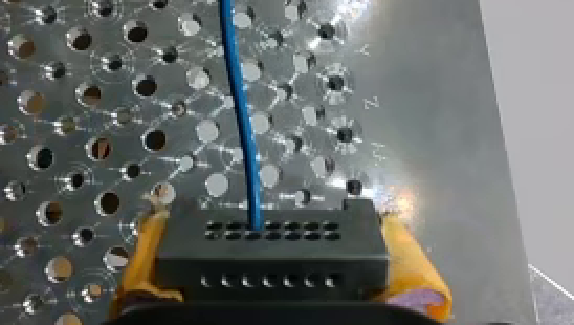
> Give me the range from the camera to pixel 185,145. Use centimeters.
22.9
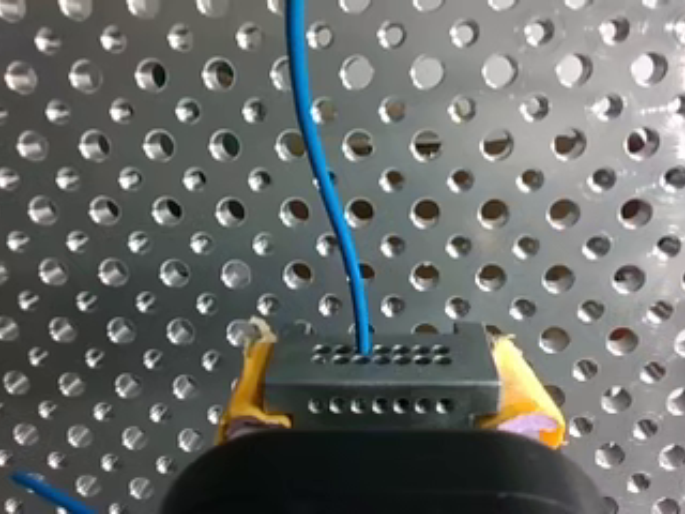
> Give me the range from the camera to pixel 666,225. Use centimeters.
18.5
